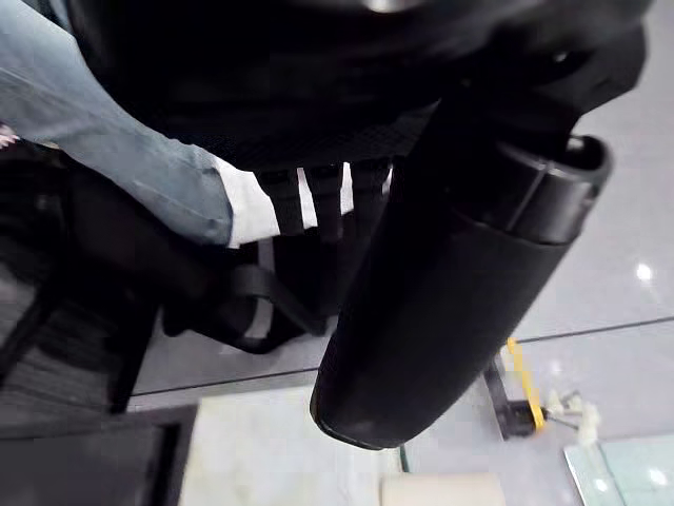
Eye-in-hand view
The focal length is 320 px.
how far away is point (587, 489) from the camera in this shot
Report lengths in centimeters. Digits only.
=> 59.3
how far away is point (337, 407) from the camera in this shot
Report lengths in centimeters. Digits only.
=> 6.6
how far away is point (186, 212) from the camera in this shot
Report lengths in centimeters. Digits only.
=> 53.3
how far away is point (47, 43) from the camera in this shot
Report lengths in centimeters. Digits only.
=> 36.9
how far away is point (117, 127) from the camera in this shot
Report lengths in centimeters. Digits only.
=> 43.6
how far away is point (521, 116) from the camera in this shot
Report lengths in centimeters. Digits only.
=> 4.2
